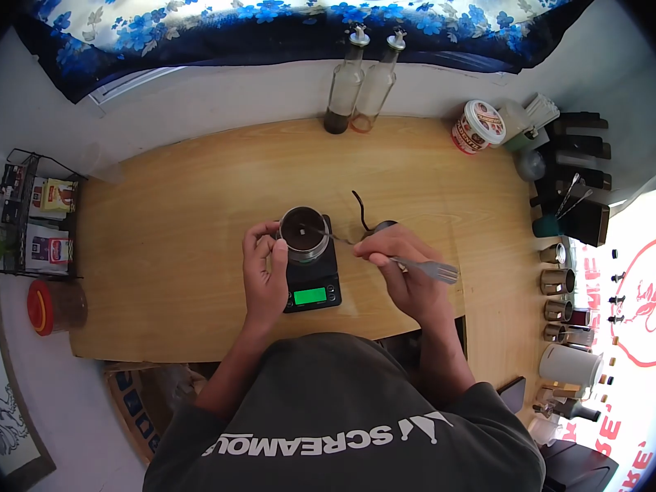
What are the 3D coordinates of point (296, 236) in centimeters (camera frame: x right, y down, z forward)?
(-4.6, -1.3, 36.6)

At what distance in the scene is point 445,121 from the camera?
2.029ft

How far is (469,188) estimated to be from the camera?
60.6cm

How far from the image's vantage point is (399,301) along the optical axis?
0.262 meters

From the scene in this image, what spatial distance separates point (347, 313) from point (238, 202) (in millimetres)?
342

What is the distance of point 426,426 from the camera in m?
0.182

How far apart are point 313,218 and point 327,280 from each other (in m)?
0.201

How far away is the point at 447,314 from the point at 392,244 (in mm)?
126

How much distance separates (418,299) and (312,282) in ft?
0.998

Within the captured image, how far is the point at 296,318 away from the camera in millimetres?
494

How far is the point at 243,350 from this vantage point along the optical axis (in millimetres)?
331

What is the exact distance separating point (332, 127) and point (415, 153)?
226 millimetres

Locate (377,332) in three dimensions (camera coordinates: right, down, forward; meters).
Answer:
(0.108, 0.185, 0.516)

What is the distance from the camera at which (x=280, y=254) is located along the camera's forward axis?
1.078 ft

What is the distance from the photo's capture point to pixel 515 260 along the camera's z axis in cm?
59.0

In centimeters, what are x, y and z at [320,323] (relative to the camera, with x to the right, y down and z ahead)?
(-1.5, 15.9, 50.2)

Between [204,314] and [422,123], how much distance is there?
0.736 metres

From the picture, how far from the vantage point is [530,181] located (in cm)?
63.1
